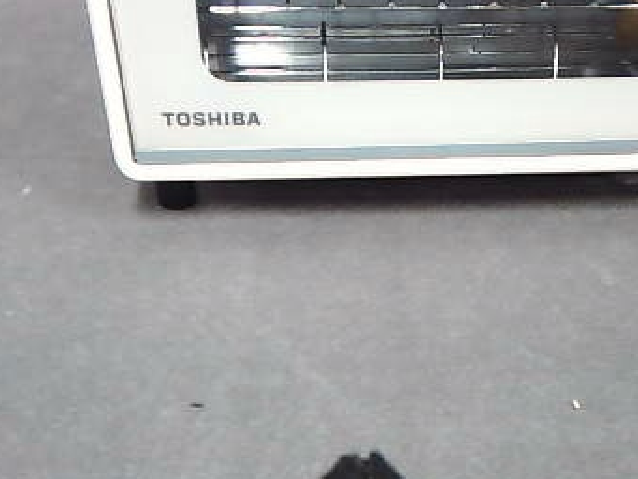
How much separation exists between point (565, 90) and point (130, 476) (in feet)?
0.804

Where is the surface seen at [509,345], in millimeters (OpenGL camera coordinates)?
(74, -41, -323)

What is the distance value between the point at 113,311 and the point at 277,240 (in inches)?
3.27

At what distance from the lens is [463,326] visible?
334 mm

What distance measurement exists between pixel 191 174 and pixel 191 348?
0.093m

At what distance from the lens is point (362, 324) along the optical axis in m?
0.337

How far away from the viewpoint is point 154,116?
377mm

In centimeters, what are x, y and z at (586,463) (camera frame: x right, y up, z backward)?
(8.8, -7.3, -27.0)

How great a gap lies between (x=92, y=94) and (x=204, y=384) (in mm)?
287

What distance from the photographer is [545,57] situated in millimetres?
375

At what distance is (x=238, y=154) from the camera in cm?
38.6

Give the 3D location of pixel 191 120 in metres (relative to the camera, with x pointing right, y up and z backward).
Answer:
(-0.055, 0.051, -0.378)

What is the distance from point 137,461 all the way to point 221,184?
191 mm

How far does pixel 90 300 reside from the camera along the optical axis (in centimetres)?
35.4

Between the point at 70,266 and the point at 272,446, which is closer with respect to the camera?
the point at 272,446

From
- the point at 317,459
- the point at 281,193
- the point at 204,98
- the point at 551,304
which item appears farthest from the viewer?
the point at 281,193

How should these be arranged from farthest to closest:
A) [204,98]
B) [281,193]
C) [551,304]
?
1. [281,193]
2. [204,98]
3. [551,304]

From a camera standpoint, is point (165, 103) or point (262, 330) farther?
point (165, 103)

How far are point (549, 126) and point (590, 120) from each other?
0.73 inches

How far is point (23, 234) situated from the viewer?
400 mm

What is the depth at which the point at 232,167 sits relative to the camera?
384 mm

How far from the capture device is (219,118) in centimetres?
37.9

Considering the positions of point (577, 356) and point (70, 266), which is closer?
point (577, 356)
